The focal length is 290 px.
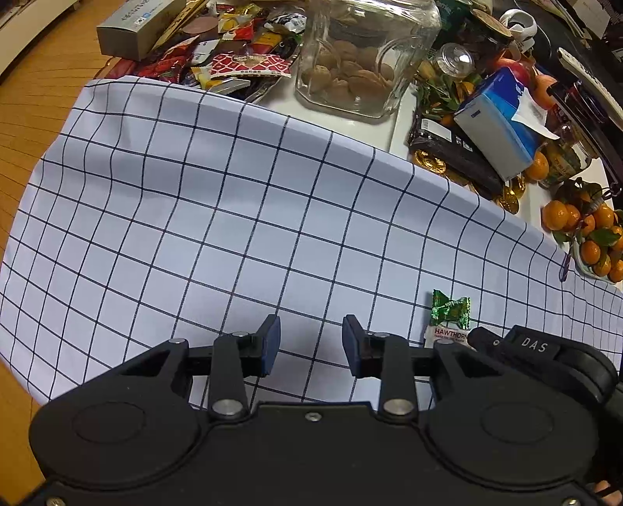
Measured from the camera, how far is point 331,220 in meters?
0.266

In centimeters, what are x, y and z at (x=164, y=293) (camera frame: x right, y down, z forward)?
(-13.0, 3.5, 22.8)

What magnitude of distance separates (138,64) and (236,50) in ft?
0.453

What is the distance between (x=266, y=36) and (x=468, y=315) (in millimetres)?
413

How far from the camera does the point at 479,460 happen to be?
3.9cm

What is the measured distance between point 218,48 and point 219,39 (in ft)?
0.076

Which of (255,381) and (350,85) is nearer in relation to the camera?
(255,381)

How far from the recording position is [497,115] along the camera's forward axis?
0.238 metres

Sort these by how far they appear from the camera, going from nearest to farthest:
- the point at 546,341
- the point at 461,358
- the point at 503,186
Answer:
1. the point at 461,358
2. the point at 546,341
3. the point at 503,186

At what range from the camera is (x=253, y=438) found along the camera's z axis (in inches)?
1.97

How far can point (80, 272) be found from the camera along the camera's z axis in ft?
0.711

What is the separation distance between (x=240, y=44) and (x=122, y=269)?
0.286 metres

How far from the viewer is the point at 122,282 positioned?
0.223 meters

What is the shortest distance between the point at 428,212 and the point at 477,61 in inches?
10.95

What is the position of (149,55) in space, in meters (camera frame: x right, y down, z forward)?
(-0.215, -0.259, 0.266)

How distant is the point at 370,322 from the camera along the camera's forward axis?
0.248 metres

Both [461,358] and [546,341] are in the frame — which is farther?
[546,341]

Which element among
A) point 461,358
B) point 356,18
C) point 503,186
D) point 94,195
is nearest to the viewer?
point 461,358

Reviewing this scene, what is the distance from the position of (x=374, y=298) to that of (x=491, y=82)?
0.286m

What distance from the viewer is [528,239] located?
27.8 centimetres

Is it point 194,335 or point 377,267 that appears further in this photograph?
point 377,267

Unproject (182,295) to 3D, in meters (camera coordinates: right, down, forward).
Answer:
(-0.114, 0.035, 0.230)

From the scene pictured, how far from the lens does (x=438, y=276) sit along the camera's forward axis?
0.270 metres
